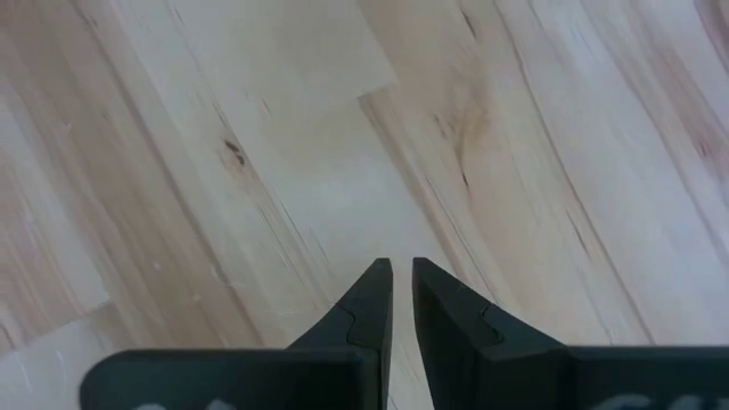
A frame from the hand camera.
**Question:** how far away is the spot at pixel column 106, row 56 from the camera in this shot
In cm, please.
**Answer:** 13.1 cm

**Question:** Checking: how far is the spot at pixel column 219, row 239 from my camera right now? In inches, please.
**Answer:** 5.2 in

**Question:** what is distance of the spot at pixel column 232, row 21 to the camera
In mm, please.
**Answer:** 143 mm

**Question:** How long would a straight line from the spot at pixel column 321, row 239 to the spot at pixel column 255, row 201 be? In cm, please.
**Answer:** 2.8 cm

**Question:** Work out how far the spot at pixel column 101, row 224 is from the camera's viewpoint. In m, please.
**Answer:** 0.124 m

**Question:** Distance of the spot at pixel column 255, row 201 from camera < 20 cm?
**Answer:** yep

